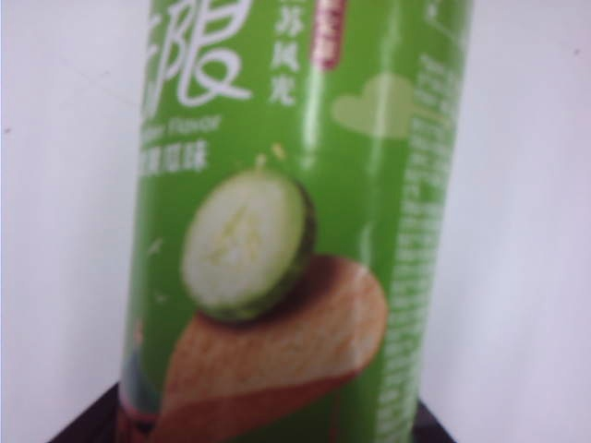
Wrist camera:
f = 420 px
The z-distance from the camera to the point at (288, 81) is 0.062 m.
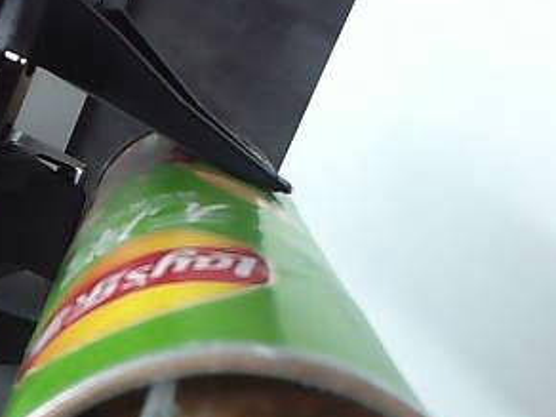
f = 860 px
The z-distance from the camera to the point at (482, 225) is 0.411 m.
